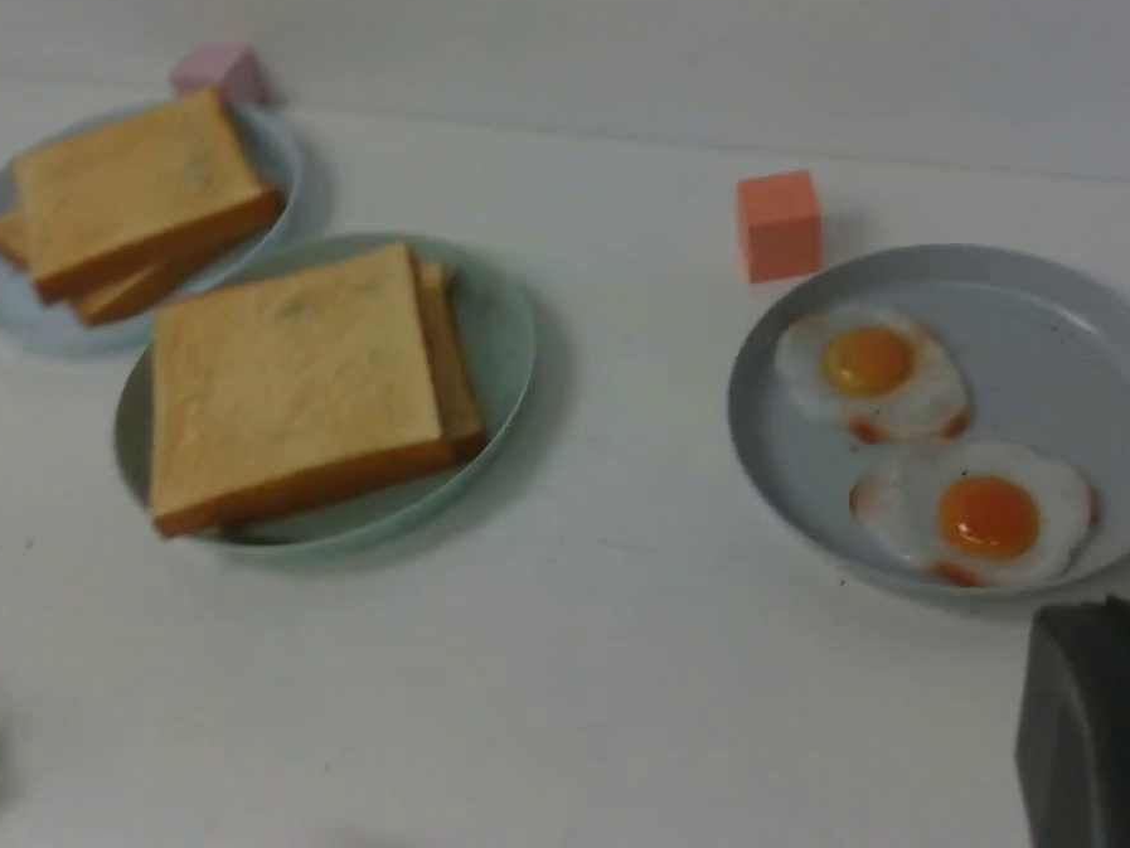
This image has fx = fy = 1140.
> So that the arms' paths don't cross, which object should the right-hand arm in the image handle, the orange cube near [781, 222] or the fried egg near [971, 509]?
The fried egg
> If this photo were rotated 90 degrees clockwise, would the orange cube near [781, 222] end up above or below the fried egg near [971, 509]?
Above
